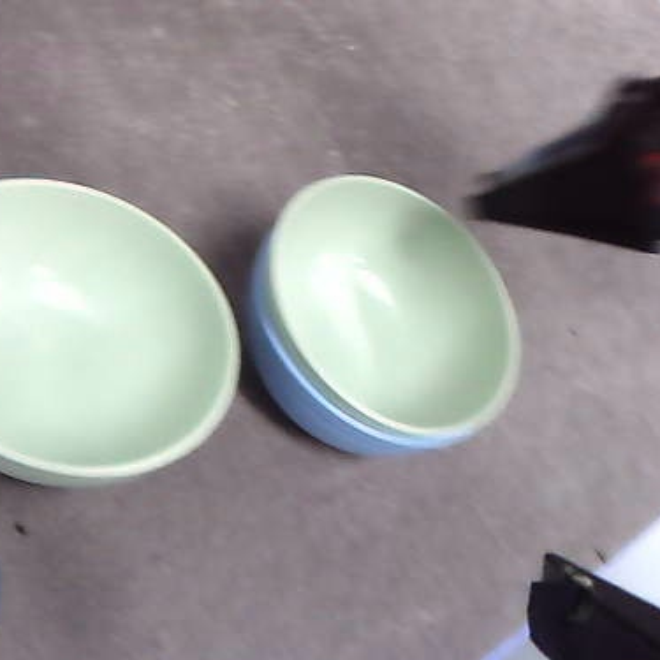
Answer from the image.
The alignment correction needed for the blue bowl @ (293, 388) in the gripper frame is 1.2 cm to the right and 4.5 cm down.
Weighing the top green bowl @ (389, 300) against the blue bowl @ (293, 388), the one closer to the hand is the blue bowl.
